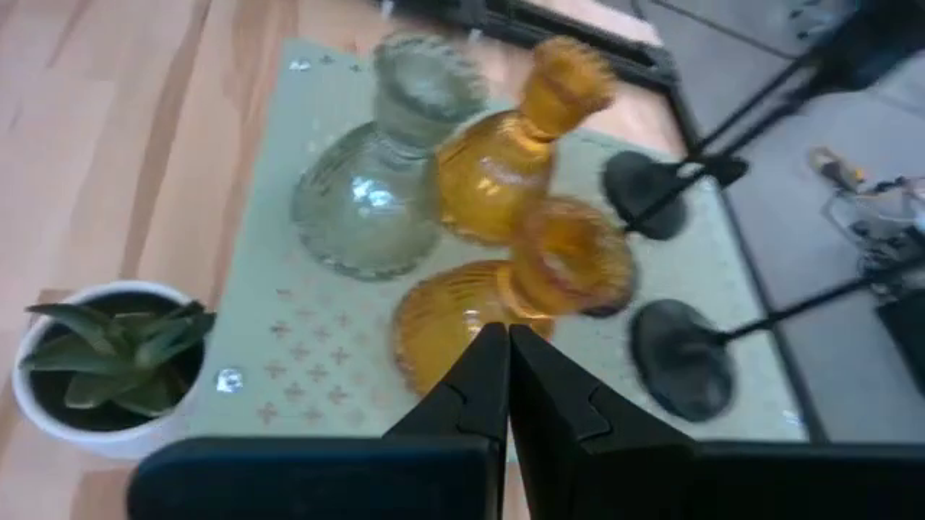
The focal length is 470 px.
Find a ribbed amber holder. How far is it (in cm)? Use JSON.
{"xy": [567, 272], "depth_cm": 14.5}
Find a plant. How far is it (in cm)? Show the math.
Position in the image: (117, 348)
Endpoints: (117, 313), (118, 404)
Span in pixels = sqrt((118 - 117)**2 + (404 - 313)**2) = 91 px
Physical span ~ 4.1 cm
Depth = focal length * physical span / span in pixels = 470 * 4.1 / 91 = 21.2 cm
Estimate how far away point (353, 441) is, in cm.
3.8
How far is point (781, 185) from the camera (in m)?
2.740
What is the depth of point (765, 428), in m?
0.256
